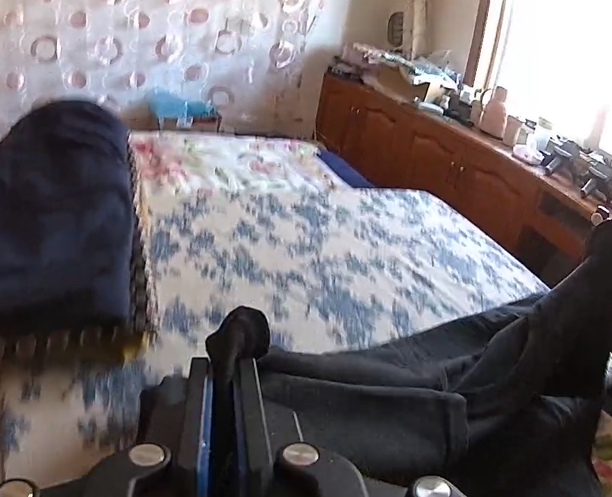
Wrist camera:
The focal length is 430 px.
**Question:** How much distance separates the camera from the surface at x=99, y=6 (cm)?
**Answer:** Maybe 167.2 centimeters.

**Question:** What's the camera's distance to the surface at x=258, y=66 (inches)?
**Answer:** The surface at x=258, y=66 sits about 88.7 inches away.

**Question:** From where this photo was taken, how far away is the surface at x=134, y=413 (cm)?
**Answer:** It's about 26.5 centimeters away.

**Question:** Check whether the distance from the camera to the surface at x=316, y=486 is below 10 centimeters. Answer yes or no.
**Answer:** Yes.

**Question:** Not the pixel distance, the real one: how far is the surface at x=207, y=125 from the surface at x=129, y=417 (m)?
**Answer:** Best guess: 2.001 meters.

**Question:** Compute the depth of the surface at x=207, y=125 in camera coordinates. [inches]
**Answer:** Estimated at 81.8 inches.

